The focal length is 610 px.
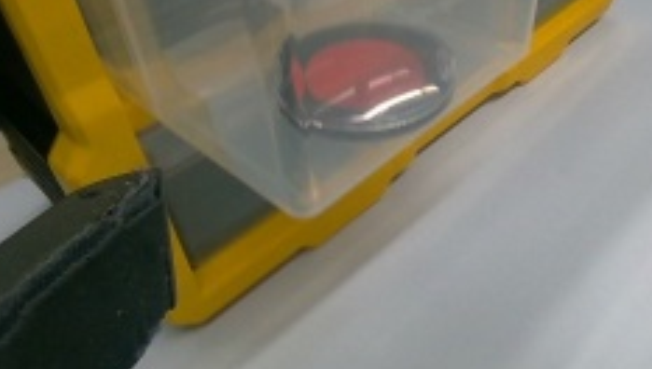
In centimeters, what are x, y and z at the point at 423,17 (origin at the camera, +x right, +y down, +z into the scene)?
(2.8, -4.7, 16.9)

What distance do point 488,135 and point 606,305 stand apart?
134mm

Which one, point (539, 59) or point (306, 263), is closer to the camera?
point (306, 263)

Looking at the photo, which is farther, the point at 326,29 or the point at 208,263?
the point at 208,263

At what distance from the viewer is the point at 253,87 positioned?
14.8 centimetres

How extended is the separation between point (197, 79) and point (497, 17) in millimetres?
97

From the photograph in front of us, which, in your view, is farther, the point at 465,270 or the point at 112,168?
the point at 465,270

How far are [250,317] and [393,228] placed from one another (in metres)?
0.085

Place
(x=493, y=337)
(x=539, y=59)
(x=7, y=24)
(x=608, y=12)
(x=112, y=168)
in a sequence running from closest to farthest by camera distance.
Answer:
(x=7, y=24), (x=112, y=168), (x=493, y=337), (x=539, y=59), (x=608, y=12)

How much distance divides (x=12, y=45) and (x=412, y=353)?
0.190 metres

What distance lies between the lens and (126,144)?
214 millimetres

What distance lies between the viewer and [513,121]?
374mm

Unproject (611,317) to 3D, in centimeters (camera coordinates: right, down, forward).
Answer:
(13.0, 6.1, 26.3)

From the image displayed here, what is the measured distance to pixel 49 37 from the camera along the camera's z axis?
18.6 centimetres

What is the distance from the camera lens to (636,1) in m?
0.466

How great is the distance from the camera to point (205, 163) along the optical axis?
0.858ft

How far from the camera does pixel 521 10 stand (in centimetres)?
20.0

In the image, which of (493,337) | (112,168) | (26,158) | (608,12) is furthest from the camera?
(608,12)

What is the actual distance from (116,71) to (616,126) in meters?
0.292

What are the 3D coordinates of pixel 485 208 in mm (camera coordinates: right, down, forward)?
(87, 13, 323)

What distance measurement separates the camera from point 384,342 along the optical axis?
0.274m

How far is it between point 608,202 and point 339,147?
0.691 feet

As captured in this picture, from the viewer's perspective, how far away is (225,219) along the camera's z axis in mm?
287
